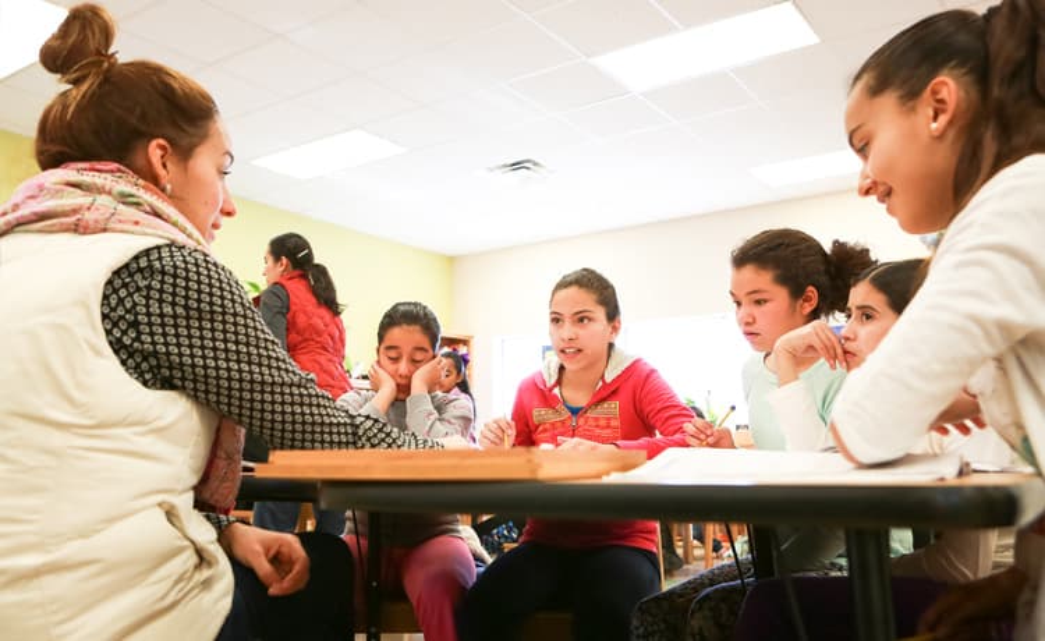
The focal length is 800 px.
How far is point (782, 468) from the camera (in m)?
0.62
